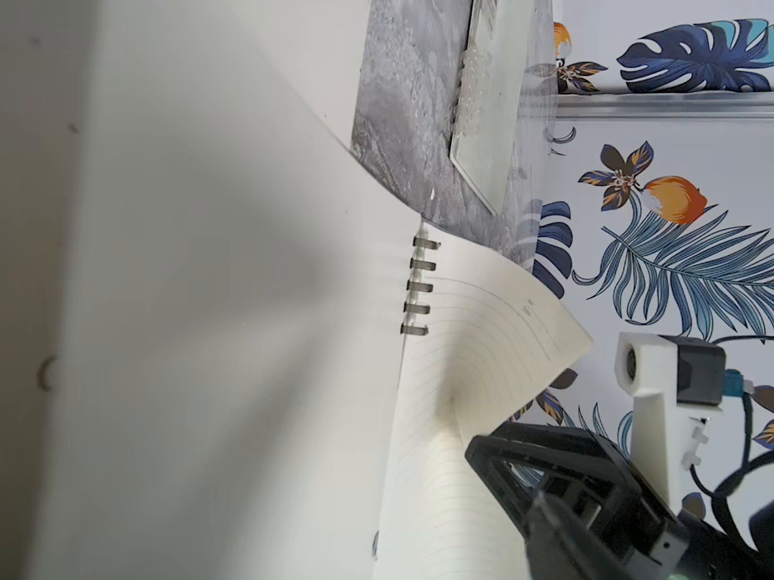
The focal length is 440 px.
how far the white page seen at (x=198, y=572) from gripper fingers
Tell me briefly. Roughly 3.8 centimetres.
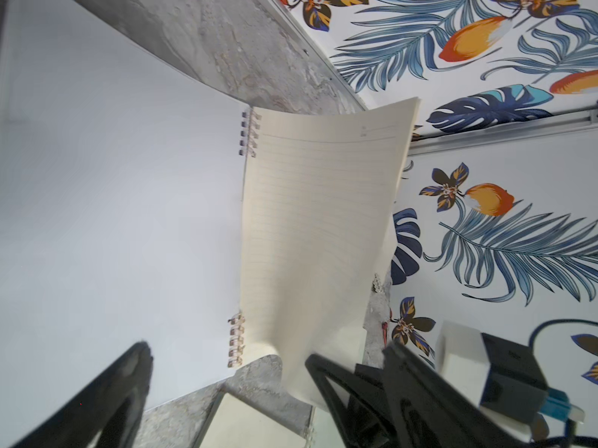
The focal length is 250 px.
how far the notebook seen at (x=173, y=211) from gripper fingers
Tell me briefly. Roughly 15.3 centimetres.
